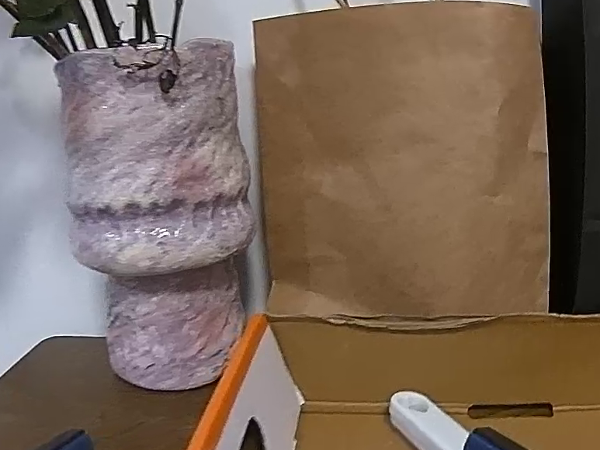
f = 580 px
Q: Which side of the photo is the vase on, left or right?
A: left
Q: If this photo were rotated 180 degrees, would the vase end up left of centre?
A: no
